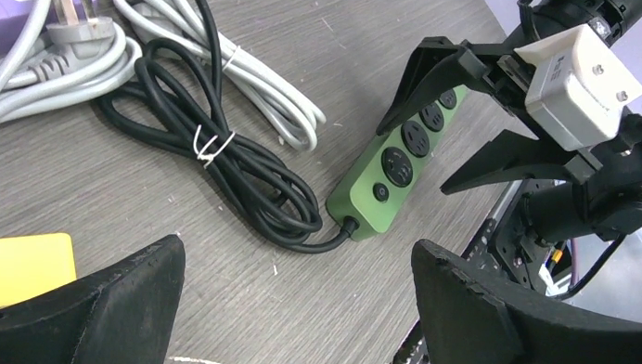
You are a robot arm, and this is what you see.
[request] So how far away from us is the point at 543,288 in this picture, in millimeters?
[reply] 457 millimetres
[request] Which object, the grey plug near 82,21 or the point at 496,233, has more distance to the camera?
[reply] The point at 496,233
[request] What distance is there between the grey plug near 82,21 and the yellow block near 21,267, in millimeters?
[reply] 137 millimetres
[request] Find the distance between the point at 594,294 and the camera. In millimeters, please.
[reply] 529 millimetres
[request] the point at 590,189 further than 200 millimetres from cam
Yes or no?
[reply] Yes
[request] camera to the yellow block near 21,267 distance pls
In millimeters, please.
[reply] 176 millimetres
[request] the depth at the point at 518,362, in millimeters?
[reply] 76 millimetres
